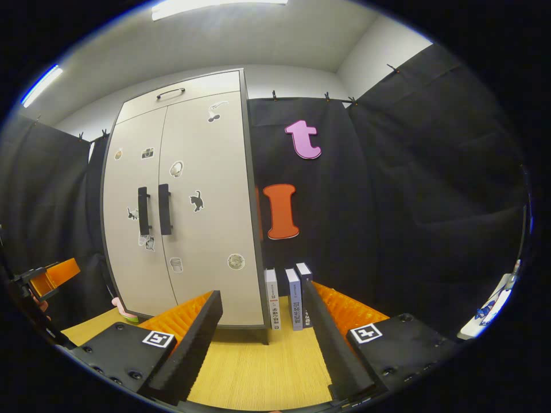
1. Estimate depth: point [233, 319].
40.8 cm
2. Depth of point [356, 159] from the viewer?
100.9 cm
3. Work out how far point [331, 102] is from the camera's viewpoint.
107.4 cm
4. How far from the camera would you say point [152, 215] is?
42.3 cm
